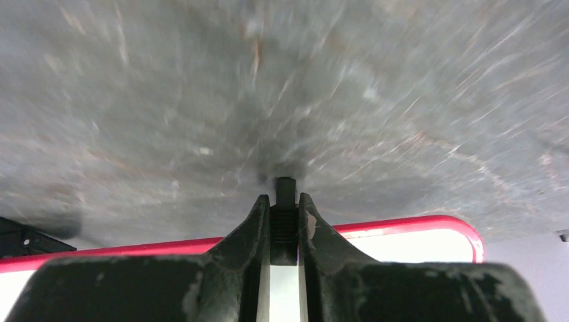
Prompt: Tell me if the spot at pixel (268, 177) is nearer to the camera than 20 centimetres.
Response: yes

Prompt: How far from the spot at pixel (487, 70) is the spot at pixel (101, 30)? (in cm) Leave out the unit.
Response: 10.5

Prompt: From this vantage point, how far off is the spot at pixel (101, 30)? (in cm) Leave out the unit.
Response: 6.5

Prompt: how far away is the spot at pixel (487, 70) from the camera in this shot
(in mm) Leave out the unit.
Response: 87

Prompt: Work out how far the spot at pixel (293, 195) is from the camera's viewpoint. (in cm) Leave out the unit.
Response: 13.7

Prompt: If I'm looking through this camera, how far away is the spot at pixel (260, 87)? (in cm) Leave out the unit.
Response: 8.5

